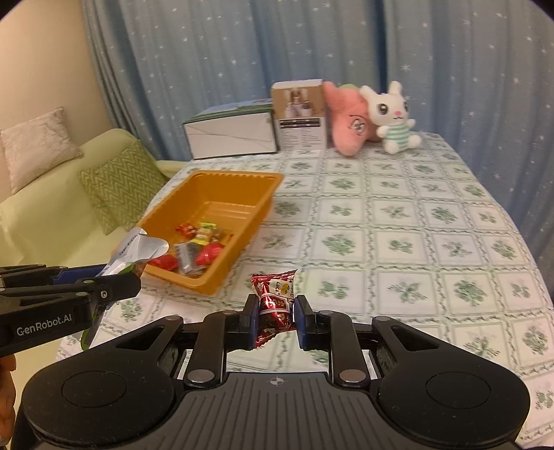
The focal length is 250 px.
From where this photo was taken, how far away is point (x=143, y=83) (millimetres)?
Approximately 1087 millimetres.
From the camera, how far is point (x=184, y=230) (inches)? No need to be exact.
It's about 18 inches away.
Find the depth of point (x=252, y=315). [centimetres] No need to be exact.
That's 10 centimetres.
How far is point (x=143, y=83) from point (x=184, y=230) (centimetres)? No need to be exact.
The distance is about 118 centimetres.
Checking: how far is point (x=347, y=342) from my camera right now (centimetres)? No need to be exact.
Approximately 7 centimetres.
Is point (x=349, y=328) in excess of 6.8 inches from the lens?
no
